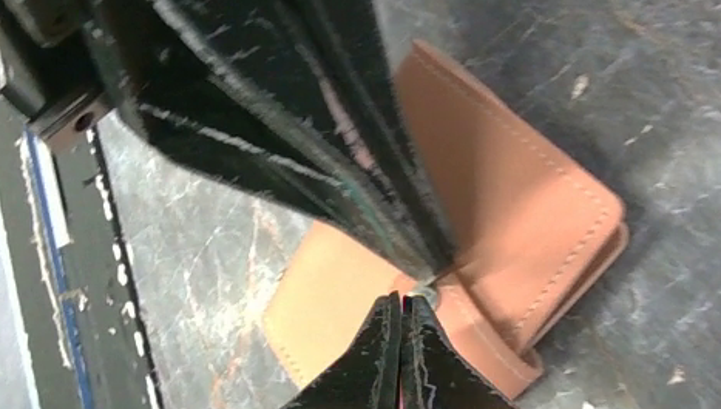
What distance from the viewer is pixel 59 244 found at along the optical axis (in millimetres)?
363

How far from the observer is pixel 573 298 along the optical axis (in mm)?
156

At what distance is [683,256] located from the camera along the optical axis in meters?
0.144

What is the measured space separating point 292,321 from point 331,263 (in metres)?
0.025

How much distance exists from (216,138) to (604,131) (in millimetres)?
95

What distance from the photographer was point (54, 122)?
158 mm

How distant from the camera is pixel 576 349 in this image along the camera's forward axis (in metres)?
0.162

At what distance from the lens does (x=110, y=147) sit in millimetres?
327

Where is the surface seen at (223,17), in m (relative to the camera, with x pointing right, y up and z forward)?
(-0.022, 0.031, 0.113)

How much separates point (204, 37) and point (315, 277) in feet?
0.349

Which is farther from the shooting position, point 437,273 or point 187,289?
point 187,289

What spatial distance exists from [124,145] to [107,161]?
19 millimetres

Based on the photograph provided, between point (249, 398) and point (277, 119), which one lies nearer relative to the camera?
point (277, 119)

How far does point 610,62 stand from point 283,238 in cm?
12.9

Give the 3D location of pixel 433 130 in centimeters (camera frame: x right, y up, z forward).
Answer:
(1.9, 1.9, 17.4)

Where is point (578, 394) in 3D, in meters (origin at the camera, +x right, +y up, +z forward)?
(0.055, -0.048, 0.161)

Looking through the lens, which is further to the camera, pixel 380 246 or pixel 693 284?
pixel 380 246

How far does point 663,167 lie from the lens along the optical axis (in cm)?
14.8

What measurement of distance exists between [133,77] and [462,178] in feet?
0.261

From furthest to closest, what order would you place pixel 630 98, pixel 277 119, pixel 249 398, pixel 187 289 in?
pixel 187 289 → pixel 249 398 → pixel 630 98 → pixel 277 119

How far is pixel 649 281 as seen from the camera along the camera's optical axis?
5.89 inches

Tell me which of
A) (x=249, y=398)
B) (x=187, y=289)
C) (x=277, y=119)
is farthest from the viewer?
(x=187, y=289)

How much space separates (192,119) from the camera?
152 mm
